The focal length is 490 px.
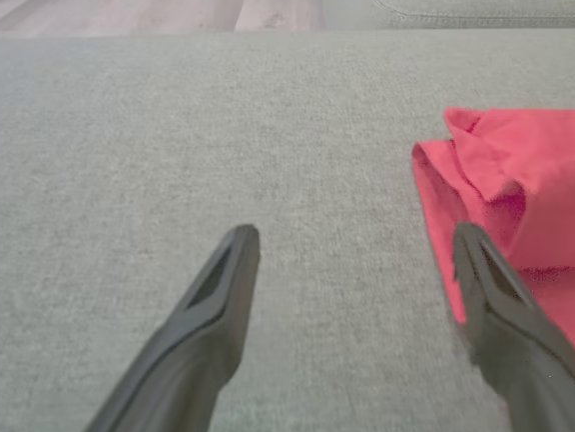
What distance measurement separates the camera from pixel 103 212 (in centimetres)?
20.4

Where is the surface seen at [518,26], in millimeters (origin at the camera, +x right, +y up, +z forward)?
(267, 220, 527)

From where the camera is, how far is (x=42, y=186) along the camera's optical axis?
0.721ft

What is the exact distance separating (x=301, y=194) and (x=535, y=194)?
0.10 metres

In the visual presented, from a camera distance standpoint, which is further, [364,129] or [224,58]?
[224,58]

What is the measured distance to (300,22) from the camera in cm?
146.4

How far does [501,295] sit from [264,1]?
173.7cm

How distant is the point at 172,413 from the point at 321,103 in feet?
0.70

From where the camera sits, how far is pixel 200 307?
8.3cm

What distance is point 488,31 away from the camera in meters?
0.36

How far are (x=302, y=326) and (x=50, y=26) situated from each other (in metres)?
1.63

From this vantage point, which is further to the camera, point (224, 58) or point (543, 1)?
point (543, 1)

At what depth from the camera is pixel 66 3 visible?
1678mm

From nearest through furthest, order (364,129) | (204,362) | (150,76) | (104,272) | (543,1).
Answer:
1. (204,362)
2. (104,272)
3. (364,129)
4. (150,76)
5. (543,1)

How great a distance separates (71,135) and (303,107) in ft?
0.38

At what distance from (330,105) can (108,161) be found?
0.11 m

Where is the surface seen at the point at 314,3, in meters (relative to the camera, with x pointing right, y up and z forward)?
(0.094, 0.714, 1.620)

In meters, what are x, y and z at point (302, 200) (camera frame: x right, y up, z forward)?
(0.007, 0.006, 0.199)

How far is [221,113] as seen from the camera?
10.19 inches

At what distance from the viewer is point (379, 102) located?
0.26 meters

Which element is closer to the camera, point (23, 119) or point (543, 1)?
point (23, 119)

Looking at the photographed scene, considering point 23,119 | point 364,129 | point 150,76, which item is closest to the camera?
point 364,129

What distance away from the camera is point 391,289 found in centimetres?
16.3
